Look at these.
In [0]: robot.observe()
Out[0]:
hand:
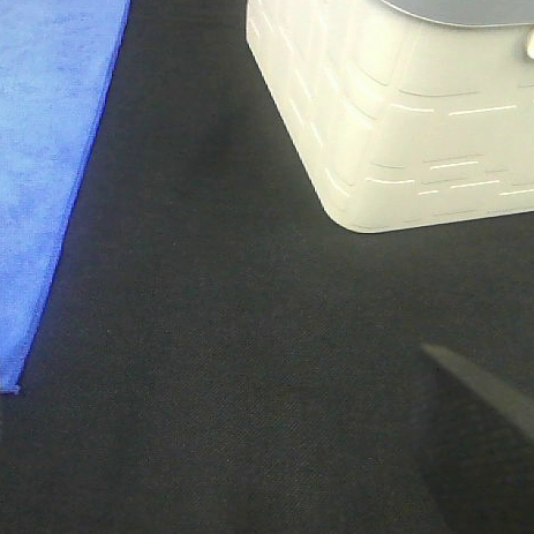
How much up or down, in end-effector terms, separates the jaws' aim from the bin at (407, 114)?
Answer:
Up 0.019 m
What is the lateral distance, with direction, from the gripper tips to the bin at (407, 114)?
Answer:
Right 0.131 m
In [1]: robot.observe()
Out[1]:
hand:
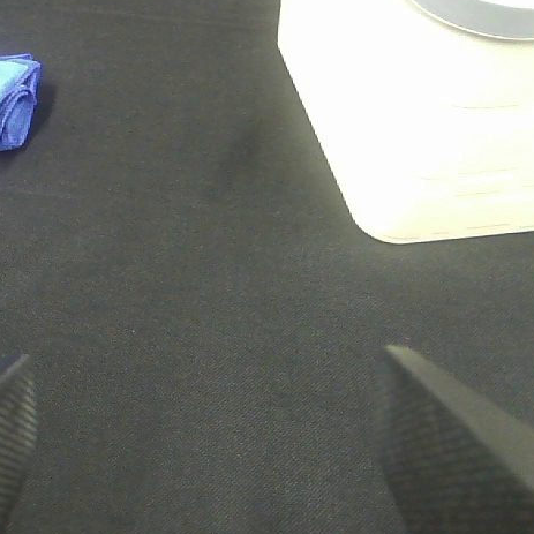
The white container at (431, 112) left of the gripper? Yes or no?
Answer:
No
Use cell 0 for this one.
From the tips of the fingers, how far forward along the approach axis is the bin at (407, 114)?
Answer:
Roughly 0.253 m
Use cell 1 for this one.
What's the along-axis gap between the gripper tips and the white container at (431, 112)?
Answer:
Roughly 0.246 m
